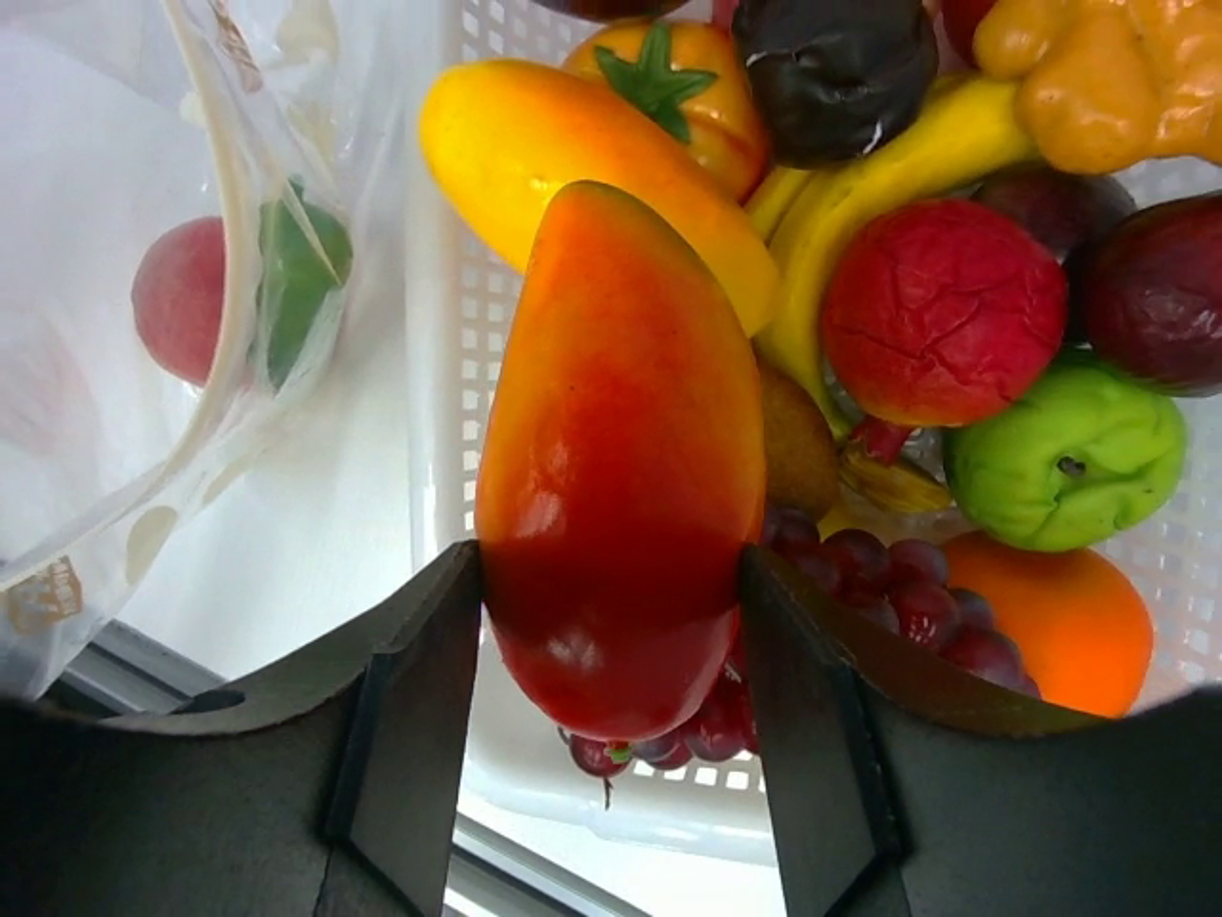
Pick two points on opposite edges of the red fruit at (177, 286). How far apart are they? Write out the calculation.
Real span ≈ 6.3 cm
Endpoints: (173, 374), (181, 225)
Apparent span = sqrt((181 - 173)^2 + (374 - 225)^2) = 149 px
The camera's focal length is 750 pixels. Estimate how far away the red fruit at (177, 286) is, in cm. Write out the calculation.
Distance from the camera = focal length * real span / apparent span = 750 * 6.3 / 149 = 31.7 cm
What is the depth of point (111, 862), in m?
0.045
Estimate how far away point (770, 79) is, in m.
0.202
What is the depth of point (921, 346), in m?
0.201
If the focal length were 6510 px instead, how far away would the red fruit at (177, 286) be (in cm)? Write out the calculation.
Distance from the camera = focal length * real span / apparent span = 6510 * 6.3 / 149 = 275.3 cm
